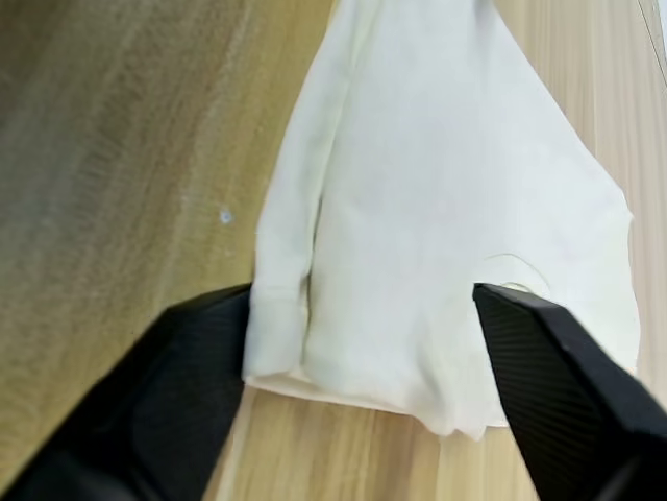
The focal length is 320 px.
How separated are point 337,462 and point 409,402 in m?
0.04

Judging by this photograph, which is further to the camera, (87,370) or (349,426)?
(349,426)

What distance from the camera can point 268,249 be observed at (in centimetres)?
9.0

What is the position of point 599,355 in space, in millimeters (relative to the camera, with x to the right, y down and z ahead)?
(50, 16, 60)

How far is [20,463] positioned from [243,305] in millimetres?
70

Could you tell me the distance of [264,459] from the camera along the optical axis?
0.10m

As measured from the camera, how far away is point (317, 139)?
0.344 ft

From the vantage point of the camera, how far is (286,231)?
0.308ft

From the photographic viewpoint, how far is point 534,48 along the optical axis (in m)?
0.25

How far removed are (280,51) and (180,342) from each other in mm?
112

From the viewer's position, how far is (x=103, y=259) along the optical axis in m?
0.08

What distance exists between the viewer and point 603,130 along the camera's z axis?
11.36 inches

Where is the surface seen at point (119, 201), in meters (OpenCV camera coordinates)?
(-0.060, -0.018, 0.086)

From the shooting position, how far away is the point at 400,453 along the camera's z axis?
135 millimetres

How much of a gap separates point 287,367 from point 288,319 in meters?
0.01

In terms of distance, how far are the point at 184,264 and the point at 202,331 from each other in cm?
3.7

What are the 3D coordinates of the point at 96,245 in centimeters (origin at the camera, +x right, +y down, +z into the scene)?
(-6.4, -0.6, 8.3)

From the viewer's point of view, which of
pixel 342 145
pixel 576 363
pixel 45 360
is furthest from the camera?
pixel 342 145

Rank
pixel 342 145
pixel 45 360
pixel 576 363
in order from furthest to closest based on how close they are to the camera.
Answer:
pixel 342 145 → pixel 45 360 → pixel 576 363

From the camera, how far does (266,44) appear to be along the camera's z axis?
11.5 cm

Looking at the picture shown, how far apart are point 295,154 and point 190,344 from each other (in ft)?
0.22
